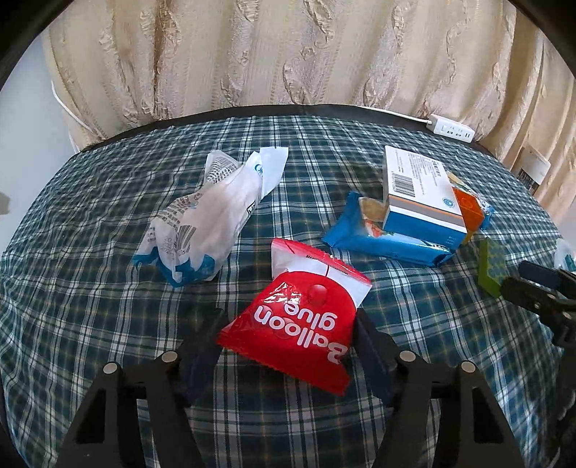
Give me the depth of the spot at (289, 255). Around 0.120 m
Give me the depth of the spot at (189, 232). Around 0.110 m
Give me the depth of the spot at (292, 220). Around 0.178 m
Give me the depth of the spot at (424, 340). Around 0.110 m
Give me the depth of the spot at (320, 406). Around 0.088 m
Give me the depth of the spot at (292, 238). Around 0.165 m
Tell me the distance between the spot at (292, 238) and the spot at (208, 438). Around 0.143 m
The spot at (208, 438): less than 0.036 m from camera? No
